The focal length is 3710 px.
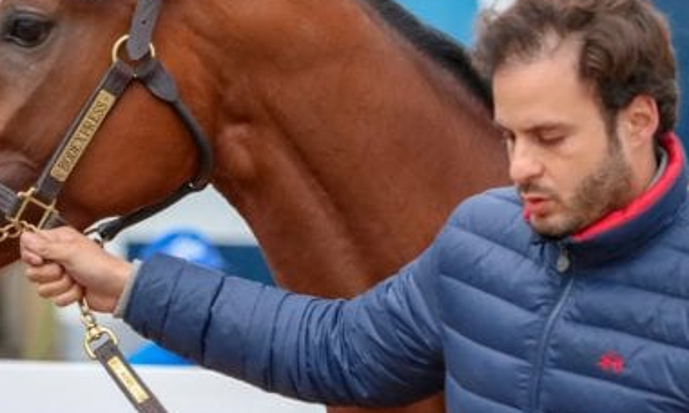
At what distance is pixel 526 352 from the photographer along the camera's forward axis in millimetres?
4356

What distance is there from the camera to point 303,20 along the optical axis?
5.56 meters

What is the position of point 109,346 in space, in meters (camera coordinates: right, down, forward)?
(-0.34, 0.20, 5.39)

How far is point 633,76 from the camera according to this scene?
4138mm

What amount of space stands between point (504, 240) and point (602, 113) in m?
0.44

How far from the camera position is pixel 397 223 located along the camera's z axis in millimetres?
5666

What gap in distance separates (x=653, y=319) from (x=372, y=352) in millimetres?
828

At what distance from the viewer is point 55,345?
11715 mm

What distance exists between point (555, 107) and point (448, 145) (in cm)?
160

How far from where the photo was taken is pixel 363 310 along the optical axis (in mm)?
4997

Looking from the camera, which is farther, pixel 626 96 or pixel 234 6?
pixel 234 6

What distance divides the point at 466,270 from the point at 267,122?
106cm

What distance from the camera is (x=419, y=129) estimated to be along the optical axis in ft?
18.6

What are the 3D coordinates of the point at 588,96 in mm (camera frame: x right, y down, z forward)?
(271, -122, 4133)

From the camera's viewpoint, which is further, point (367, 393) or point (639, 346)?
point (367, 393)

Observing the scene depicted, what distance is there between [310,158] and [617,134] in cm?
149

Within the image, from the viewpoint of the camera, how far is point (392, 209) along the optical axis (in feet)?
18.6

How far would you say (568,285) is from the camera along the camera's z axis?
433cm

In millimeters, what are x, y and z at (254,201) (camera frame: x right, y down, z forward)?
(-138, -7, 5713)

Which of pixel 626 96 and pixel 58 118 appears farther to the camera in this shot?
pixel 58 118

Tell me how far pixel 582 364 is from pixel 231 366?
1009mm
